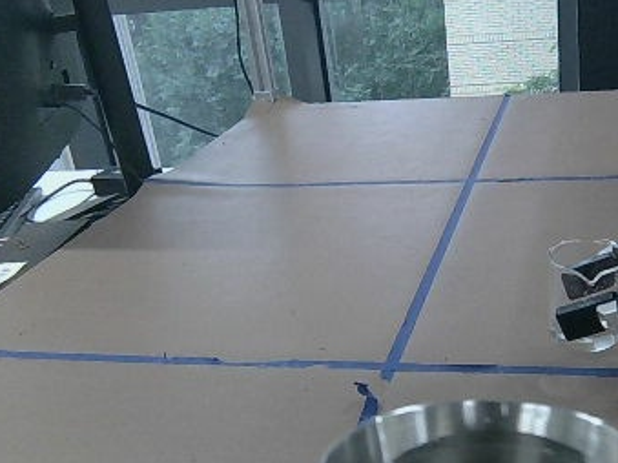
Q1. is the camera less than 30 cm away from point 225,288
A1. No

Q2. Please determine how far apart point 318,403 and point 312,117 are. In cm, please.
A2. 80.5 cm or so.

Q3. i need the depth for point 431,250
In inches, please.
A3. Approximately 30.4 in.

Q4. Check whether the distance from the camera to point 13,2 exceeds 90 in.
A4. No

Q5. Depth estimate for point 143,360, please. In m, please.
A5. It's 0.657 m away.

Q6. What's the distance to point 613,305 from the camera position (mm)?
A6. 476 mm, roughly.

